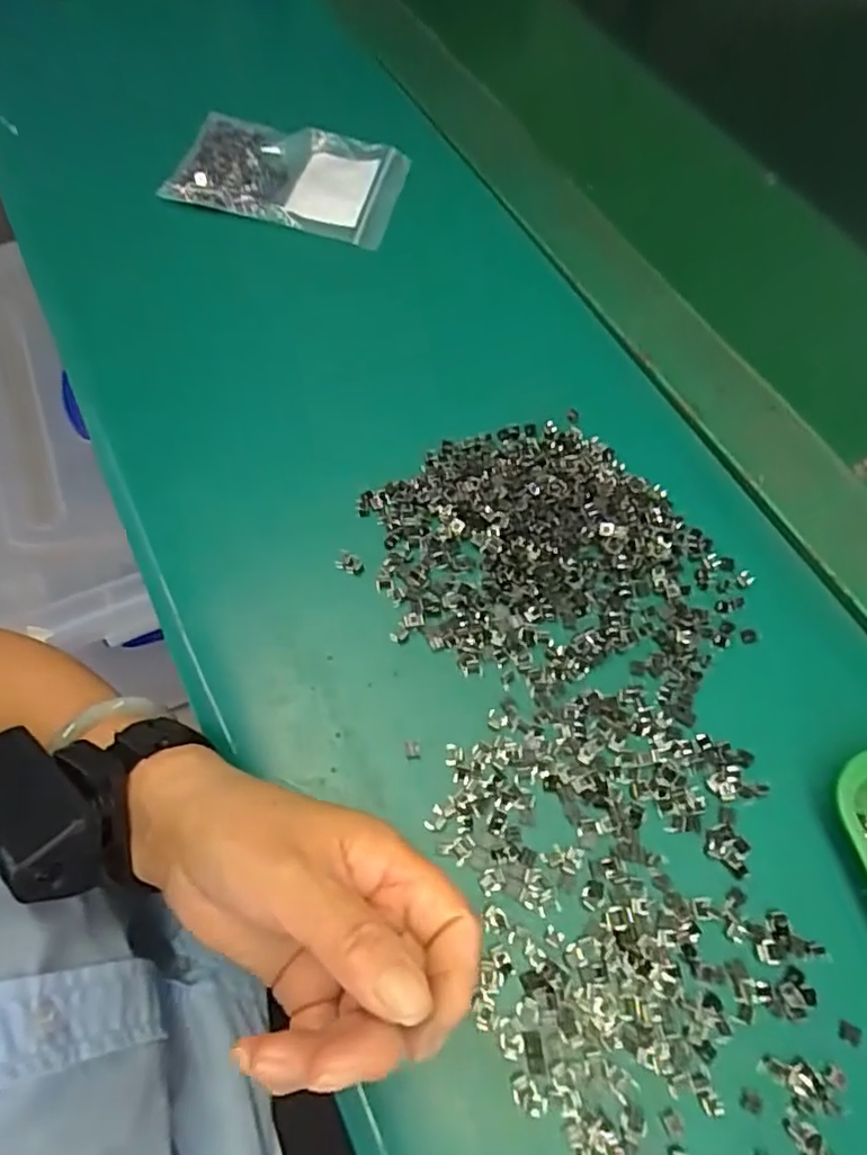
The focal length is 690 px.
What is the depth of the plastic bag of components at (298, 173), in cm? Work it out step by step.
Opposite edges: (186, 151), (395, 202)
Real span ≈ 14.6 cm
Span in the image = √((395 - 186)² + (202 - 151)²) = 215 px
Depth = focal length · real span / span in the image = 690 · 14.6 / 215 = 46.9 cm
